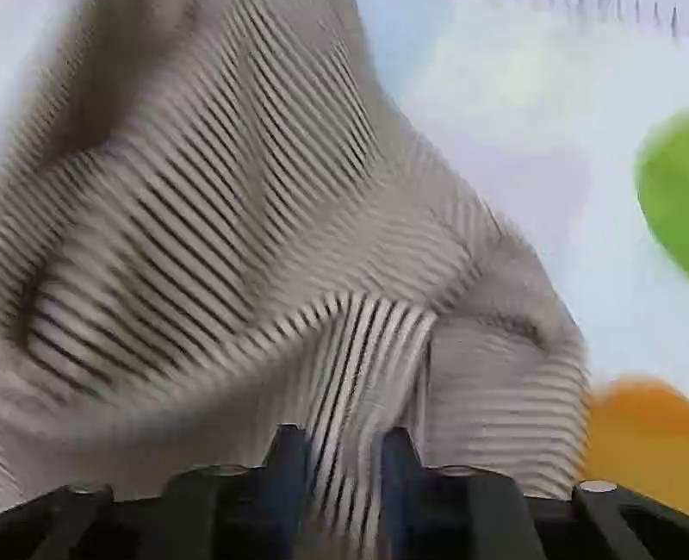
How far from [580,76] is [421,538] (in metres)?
0.243

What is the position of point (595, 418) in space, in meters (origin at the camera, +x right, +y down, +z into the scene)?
(0.079, 0.043, 0.189)

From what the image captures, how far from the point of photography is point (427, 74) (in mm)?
286

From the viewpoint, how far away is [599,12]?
291 mm

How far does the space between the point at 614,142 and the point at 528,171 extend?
41 mm

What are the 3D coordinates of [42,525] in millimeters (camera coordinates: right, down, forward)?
(-41, 33, 77)

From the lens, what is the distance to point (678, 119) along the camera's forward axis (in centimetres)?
24.8

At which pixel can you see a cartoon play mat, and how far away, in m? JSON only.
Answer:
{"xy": [547, 94], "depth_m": 0.268}

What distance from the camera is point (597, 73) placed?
0.882 ft

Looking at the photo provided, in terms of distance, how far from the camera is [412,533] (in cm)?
9.0

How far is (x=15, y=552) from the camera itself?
0.233ft

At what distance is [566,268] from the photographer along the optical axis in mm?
222

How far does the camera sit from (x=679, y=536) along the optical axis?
7.4cm

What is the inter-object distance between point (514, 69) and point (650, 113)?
0.066 metres

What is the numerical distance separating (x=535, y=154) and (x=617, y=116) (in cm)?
4.4
